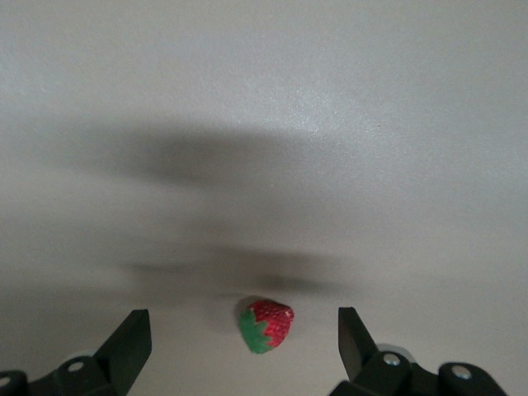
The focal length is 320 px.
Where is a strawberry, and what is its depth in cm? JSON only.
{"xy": [265, 323], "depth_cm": 20.0}
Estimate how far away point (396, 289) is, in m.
0.219
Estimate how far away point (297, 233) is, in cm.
21.0
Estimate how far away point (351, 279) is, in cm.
21.7
